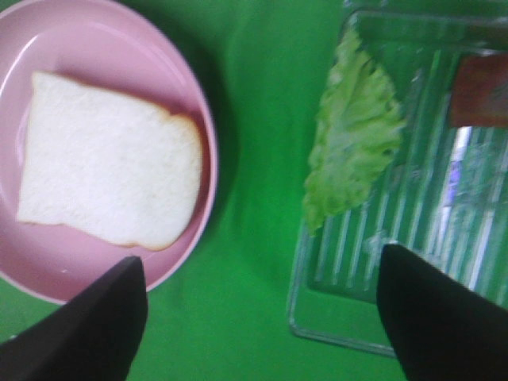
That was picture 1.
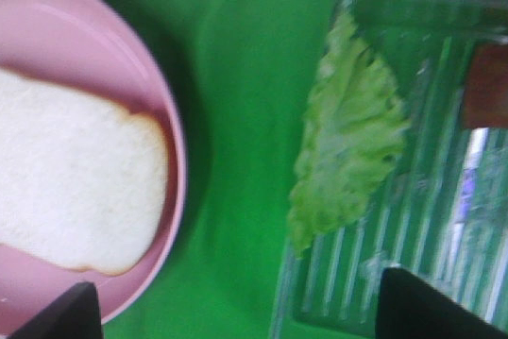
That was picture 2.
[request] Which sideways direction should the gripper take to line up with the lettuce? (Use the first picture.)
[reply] right
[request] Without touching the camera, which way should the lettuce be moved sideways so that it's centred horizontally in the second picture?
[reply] left
